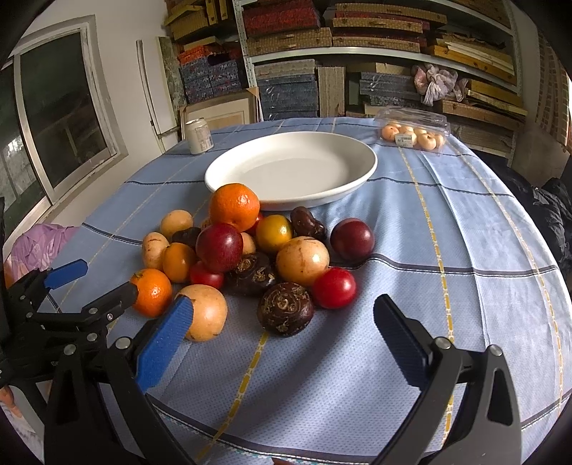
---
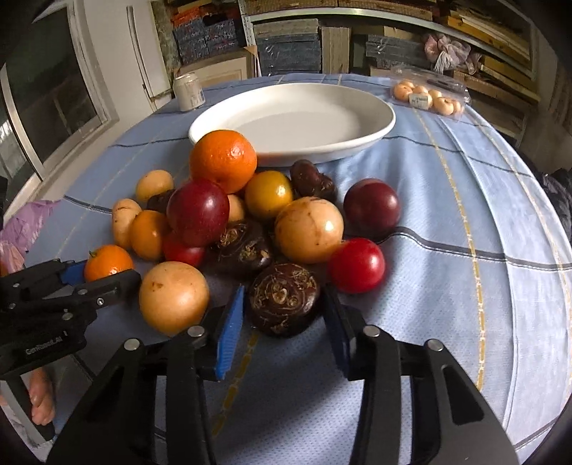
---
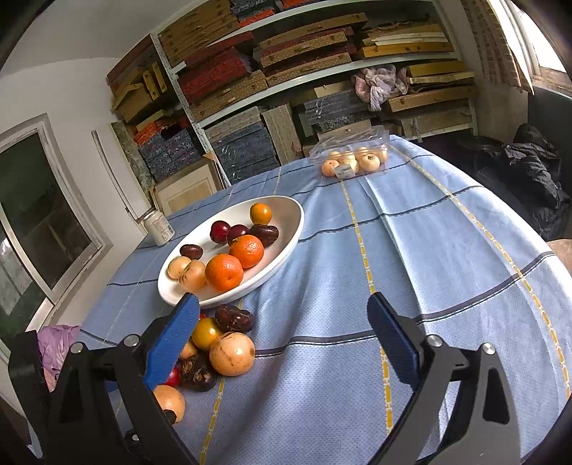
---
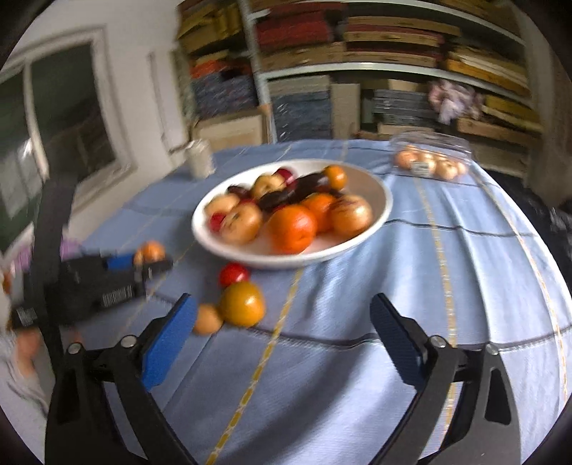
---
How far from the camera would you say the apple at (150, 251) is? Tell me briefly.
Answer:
The depth of the apple at (150, 251) is 20.2 cm.
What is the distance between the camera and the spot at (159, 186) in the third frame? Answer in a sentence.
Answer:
The spot at (159, 186) in the third frame is at a depth of 149.0 cm.
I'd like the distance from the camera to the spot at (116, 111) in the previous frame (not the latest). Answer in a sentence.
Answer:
The scene depth at the spot at (116, 111) in the previous frame (not the latest) is 121.7 cm.
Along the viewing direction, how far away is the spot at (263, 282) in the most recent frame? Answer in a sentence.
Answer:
The depth of the spot at (263, 282) in the most recent frame is 21.4 cm.
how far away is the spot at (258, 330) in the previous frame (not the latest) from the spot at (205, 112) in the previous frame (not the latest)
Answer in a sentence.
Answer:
The spot at (205, 112) in the previous frame (not the latest) and the spot at (258, 330) in the previous frame (not the latest) are 141.7 cm apart.
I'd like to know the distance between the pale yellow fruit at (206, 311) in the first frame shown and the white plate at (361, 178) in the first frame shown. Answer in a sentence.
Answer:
distance from the pale yellow fruit at (206, 311) in the first frame shown to the white plate at (361, 178) in the first frame shown is roughly 20.6 cm
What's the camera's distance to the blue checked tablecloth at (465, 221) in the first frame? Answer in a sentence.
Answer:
The blue checked tablecloth at (465, 221) in the first frame has a depth from the camera of 20.6 cm.
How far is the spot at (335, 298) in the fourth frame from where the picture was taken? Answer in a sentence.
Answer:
The depth of the spot at (335, 298) in the fourth frame is 18.5 cm.
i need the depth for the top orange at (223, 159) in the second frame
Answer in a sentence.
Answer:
The estimated depth of the top orange at (223, 159) in the second frame from the camera is 12.9 cm.
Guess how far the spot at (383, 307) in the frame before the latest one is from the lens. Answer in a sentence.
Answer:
The spot at (383, 307) in the frame before the latest one has a depth from the camera of 8.9 cm.
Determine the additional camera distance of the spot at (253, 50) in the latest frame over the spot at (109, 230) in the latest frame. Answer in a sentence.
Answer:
Along the optical axis, the spot at (253, 50) in the latest frame is offset behind the spot at (109, 230) in the latest frame by 64.5 cm.
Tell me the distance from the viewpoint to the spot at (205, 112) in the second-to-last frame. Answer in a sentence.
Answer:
The camera sees the spot at (205, 112) in the second-to-last frame at a depth of 120.6 cm.
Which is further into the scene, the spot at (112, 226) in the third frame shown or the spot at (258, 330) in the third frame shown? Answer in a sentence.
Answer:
Of the spot at (112, 226) in the third frame shown and the spot at (258, 330) in the third frame shown, the camera is farther from the spot at (112, 226) in the third frame shown.
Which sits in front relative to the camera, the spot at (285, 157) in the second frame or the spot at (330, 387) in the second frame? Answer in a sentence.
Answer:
The nearer to the camera, of the spot at (285, 157) in the second frame and the spot at (330, 387) in the second frame, is the spot at (330, 387) in the second frame.
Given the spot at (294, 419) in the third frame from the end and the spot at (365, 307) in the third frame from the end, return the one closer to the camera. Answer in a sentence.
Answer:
The spot at (294, 419) in the third frame from the end and the spot at (365, 307) in the third frame from the end differ in depth, and the closer of them is the spot at (294, 419) in the third frame from the end.
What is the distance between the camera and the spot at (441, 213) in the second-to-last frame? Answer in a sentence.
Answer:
The camera sees the spot at (441, 213) in the second-to-last frame at a depth of 23.5 cm.
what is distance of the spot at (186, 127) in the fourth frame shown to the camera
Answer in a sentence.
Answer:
In camera coordinates, the spot at (186, 127) in the fourth frame shown has a depth of 144.6 cm.
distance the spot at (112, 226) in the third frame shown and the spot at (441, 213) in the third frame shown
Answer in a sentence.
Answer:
The direct distance between the spot at (112, 226) in the third frame shown and the spot at (441, 213) in the third frame shown works out to 170.5 cm.
